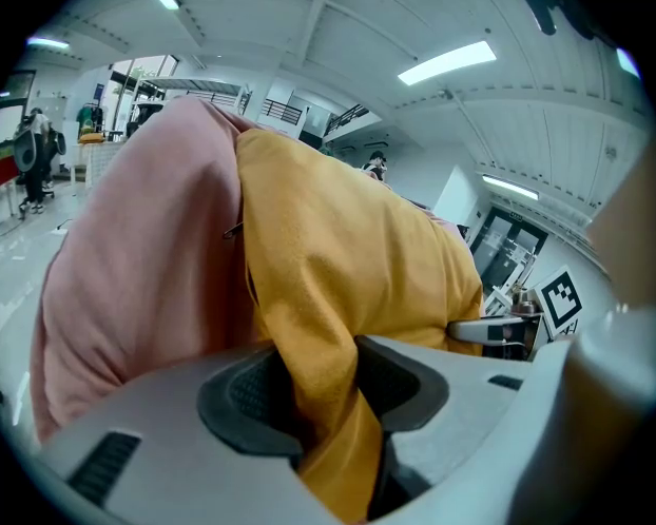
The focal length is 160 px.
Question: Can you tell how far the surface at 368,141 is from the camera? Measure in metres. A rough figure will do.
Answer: It's about 4.29 m away.

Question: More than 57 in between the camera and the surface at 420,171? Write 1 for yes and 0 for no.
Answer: 1

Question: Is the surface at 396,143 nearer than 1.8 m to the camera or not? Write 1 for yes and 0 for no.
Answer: 0

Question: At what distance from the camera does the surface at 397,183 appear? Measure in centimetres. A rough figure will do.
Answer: It's roughly 368 cm from the lens.

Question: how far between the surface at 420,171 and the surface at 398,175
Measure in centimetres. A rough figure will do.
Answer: They're about 66 cm apart.

